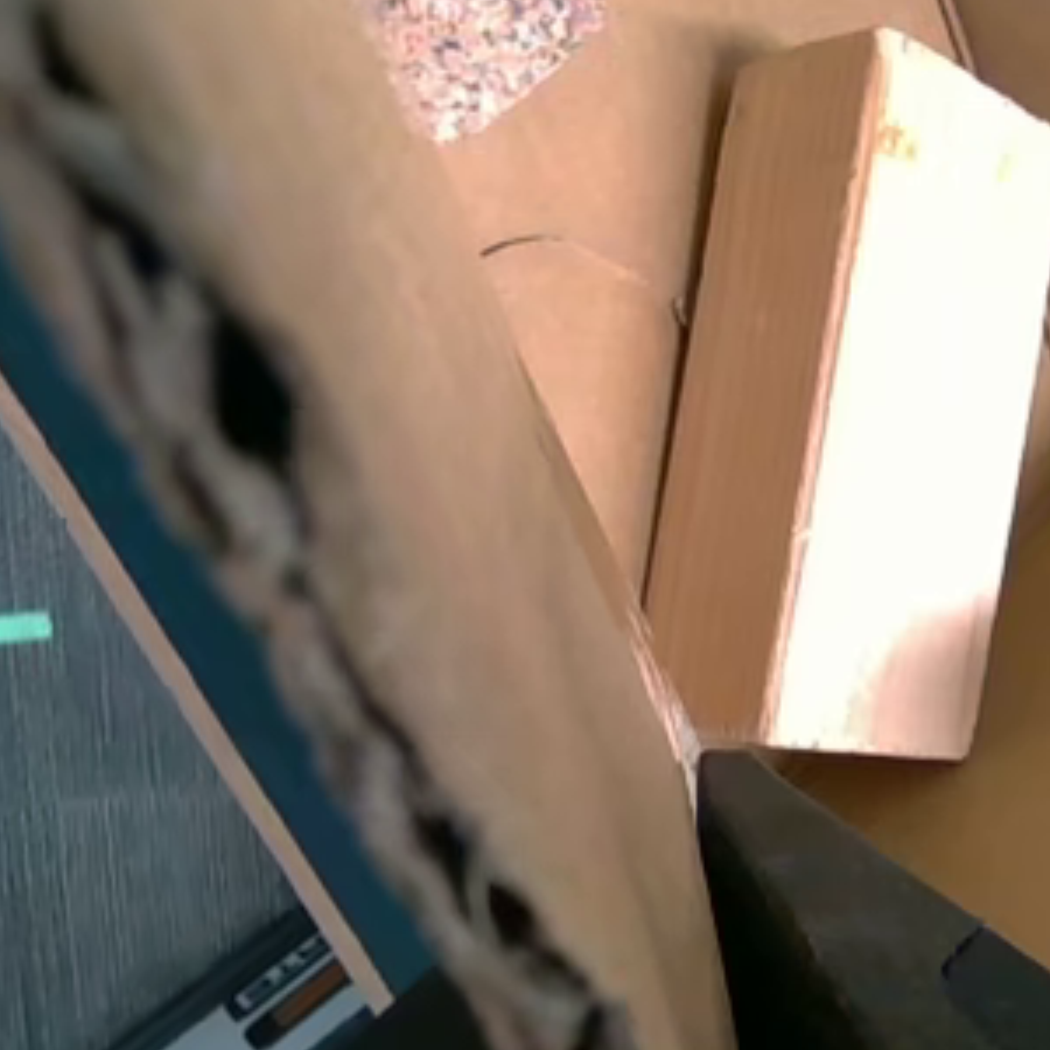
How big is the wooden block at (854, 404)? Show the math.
Real span: about 11.9 cm
Endpoints: (798, 746), (915, 42)
Span in the image = sqrt((915 - 798)^2 + (746 - 42)^2) = 714 px
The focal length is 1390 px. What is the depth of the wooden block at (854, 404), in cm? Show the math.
Distance from the camera = focal length * real span / span in the image = 1390 * 11.9 / 714 = 23.2 cm
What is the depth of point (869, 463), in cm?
23.4
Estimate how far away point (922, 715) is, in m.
0.250
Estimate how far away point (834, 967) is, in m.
0.070
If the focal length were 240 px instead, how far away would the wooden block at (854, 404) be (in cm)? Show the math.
Distance from the camera = focal length * real span / span in the image = 240 * 11.9 / 714 = 4.0 cm
